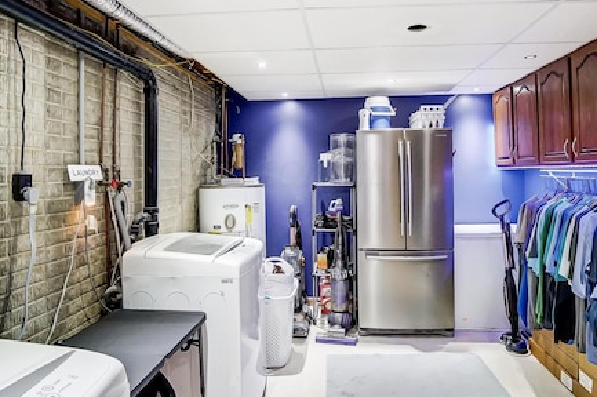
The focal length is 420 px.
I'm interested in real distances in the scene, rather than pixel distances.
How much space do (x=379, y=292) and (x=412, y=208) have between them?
804 millimetres

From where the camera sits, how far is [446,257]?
12.0ft

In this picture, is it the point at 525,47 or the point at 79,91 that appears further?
the point at 525,47

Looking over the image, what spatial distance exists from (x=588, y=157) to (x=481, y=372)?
169 centimetres

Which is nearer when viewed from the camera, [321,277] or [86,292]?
[86,292]

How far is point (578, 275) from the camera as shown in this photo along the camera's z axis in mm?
2269

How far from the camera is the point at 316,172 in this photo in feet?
14.4

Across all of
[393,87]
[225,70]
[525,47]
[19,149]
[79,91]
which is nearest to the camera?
[19,149]

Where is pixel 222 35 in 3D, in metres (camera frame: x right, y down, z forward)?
(-0.43, -0.93, 2.34)

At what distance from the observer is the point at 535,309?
2.79 meters

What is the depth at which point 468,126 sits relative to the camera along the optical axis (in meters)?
4.16

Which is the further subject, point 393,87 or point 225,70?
point 393,87

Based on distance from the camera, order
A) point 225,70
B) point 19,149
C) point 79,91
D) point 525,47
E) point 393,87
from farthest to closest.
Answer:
point 393,87 → point 225,70 → point 525,47 → point 79,91 → point 19,149

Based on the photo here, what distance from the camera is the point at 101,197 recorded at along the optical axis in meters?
2.25

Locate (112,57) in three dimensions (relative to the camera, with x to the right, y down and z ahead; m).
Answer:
(-0.94, -0.72, 2.12)

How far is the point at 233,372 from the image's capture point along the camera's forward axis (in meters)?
2.30

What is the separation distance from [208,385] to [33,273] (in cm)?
106

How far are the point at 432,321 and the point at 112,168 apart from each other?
288cm

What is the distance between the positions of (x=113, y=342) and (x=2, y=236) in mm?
595

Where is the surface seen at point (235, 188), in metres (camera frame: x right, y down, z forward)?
(-0.52, -0.09, 3.51)

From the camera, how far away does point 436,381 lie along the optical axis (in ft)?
9.72

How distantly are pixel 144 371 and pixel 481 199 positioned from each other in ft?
12.1

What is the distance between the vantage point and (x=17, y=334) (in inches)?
67.8
